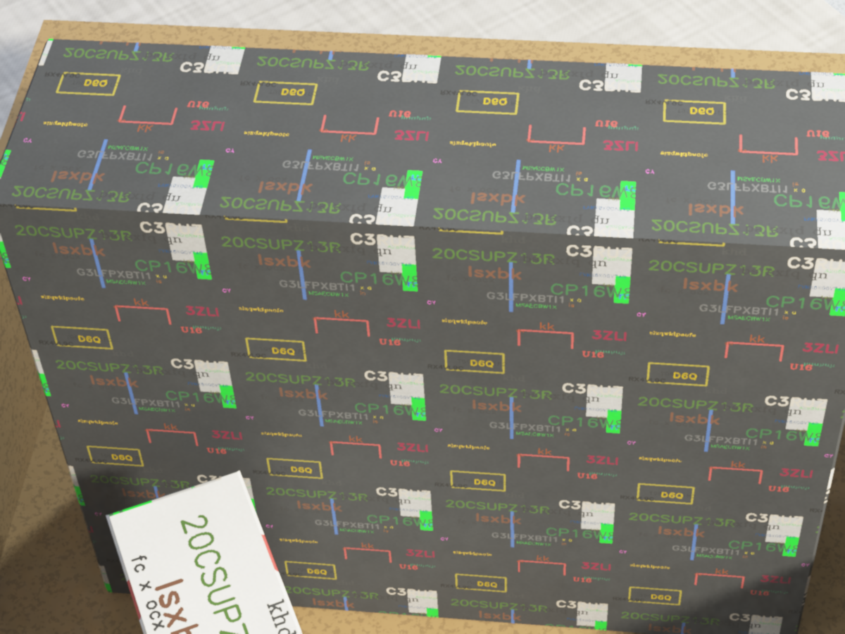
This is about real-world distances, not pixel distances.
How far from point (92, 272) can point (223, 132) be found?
0.05 metres

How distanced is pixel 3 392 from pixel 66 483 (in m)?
0.04

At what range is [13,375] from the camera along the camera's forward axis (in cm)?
56.5

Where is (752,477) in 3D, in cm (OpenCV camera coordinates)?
(8.6, 4.2, 47.1)

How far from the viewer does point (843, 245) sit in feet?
1.33

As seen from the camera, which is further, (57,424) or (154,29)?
(154,29)

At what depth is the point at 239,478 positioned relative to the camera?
46.5 centimetres

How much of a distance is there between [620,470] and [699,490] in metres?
0.02

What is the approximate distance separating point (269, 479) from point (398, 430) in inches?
1.80

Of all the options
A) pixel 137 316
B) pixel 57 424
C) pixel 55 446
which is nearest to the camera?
pixel 137 316

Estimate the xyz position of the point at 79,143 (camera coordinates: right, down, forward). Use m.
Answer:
(-0.083, -0.042, 0.437)

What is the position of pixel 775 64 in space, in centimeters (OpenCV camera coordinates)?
(11.5, -8.2, 58.5)

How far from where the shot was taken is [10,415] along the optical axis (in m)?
0.56

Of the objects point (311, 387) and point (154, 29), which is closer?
point (311, 387)

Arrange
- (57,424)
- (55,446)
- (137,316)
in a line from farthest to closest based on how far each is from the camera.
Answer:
(55,446) > (57,424) > (137,316)

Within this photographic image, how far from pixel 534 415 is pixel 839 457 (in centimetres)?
15.4

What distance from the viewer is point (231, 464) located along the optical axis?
494 millimetres

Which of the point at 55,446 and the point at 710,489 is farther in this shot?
the point at 55,446

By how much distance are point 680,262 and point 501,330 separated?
0.163ft

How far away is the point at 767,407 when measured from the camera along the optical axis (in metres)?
0.45

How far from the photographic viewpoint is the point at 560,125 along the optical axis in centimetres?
43.5

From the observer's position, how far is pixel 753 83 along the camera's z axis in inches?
17.39

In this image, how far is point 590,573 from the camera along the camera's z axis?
0.51 meters
